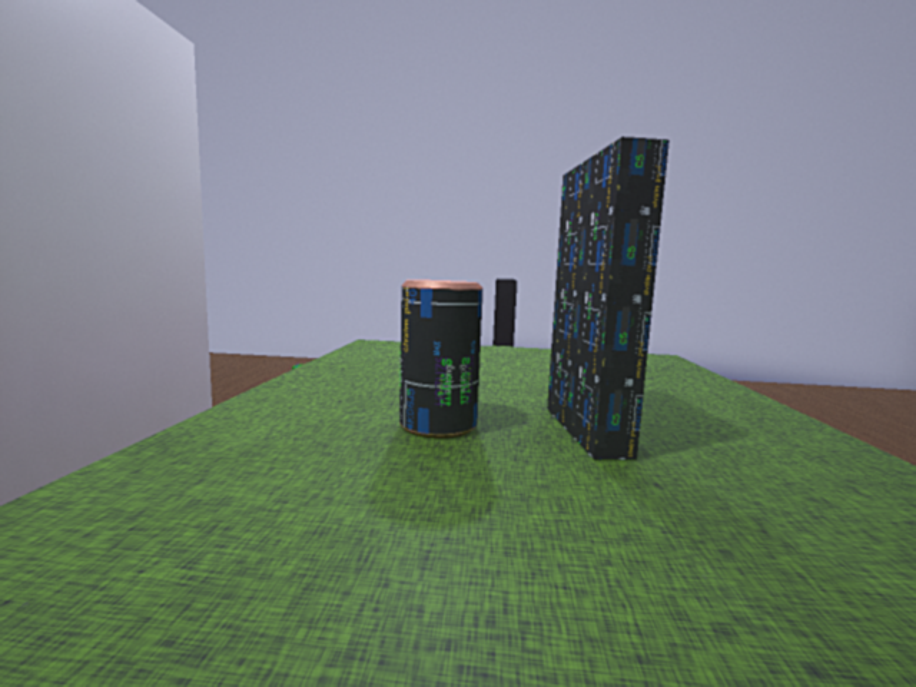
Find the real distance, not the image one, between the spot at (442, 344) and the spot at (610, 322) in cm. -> 12.1
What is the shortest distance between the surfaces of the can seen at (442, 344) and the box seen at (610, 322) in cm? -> 7.5
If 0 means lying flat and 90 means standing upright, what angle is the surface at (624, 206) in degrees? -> 90
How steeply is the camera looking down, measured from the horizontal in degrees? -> 9
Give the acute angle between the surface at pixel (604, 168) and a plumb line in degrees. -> 0
